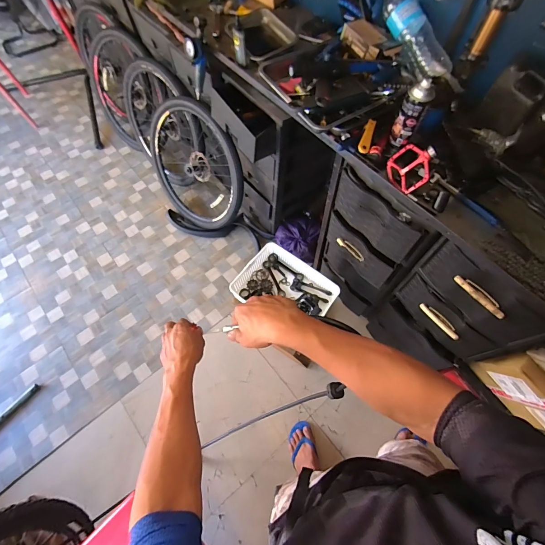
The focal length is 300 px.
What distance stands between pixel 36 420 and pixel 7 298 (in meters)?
0.660

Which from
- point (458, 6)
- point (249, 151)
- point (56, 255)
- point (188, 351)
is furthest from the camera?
point (56, 255)

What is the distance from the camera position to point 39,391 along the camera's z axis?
1437 millimetres

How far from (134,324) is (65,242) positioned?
0.689 meters

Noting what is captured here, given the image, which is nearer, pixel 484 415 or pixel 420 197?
pixel 484 415

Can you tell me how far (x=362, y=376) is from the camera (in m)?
0.386

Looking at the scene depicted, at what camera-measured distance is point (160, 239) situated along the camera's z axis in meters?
1.760

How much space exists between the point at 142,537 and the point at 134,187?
76.06 inches

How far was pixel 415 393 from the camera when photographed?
0.356 m

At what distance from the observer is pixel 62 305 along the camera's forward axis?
1611 millimetres

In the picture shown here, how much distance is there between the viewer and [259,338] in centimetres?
45.1

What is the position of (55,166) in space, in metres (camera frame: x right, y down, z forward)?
(-1.420, -0.696, 2.029)

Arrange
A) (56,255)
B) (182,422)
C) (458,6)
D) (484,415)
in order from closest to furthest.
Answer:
(484,415) < (182,422) < (458,6) < (56,255)

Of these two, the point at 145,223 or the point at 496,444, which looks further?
the point at 145,223

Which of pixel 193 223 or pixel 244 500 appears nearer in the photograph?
pixel 244 500

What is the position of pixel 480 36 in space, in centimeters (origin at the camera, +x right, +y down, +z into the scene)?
(40.2, -45.6, 55.7)

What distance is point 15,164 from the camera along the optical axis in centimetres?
206.7

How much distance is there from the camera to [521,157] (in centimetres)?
79.3

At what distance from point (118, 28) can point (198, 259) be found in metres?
1.391

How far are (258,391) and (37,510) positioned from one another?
81.7 cm

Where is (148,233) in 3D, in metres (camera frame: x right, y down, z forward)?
(-0.717, -0.230, 1.785)

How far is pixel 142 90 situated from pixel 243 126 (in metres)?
1.138

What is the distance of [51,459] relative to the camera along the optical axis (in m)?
1.357
